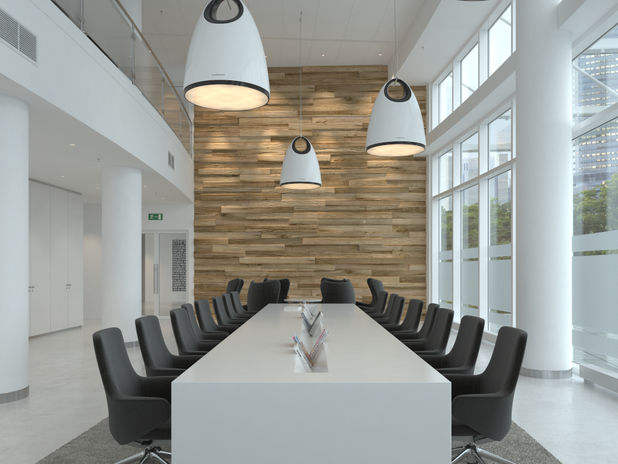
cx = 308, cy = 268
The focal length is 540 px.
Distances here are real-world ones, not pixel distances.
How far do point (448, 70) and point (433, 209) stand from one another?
335 cm

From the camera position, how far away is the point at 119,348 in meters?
3.41

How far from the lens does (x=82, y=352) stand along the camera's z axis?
28.4ft

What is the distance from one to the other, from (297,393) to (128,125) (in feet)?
21.2

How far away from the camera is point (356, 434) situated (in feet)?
9.40

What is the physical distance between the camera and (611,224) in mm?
6379

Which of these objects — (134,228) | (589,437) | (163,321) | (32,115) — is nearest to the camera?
(589,437)

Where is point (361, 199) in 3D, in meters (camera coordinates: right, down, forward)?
(1.37, -1.84, 14.09)

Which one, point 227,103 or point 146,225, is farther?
point 146,225

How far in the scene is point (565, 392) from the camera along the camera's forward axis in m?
5.85

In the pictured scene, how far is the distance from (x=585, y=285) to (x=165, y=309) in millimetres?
10603

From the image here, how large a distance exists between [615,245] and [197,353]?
495 centimetres

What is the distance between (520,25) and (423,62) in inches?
232

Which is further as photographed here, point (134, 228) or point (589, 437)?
point (134, 228)

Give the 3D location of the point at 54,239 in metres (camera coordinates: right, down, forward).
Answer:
(-5.31, -0.62, 11.18)

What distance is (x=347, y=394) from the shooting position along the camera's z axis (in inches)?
113

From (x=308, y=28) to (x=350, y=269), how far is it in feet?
19.3

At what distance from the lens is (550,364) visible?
656 centimetres

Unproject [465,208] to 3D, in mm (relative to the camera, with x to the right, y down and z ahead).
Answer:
(3465, -1340, 11886)

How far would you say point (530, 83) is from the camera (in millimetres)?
6675

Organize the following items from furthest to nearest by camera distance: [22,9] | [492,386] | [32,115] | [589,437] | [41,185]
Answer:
[41,185] → [32,115] → [22,9] → [589,437] → [492,386]

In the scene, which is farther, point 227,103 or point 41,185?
point 41,185

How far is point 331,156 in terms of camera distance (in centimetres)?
1413
